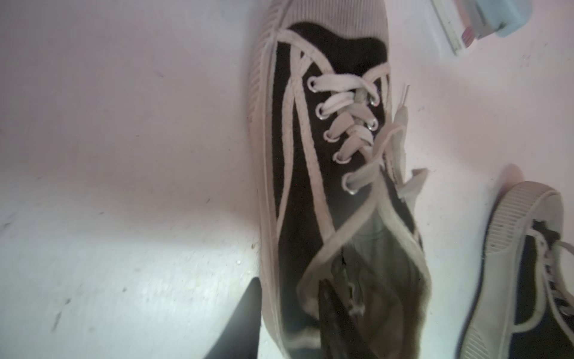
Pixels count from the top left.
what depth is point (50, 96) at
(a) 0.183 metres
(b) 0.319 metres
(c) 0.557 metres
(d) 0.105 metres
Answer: (d)
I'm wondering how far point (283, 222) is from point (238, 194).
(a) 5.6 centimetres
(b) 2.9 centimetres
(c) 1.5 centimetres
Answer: (a)
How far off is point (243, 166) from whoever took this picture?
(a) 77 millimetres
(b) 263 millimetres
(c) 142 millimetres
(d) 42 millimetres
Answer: (c)
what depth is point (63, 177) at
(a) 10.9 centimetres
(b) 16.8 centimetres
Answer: (a)
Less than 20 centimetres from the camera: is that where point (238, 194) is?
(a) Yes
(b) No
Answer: (a)
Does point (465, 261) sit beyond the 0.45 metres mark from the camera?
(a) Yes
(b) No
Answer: (b)
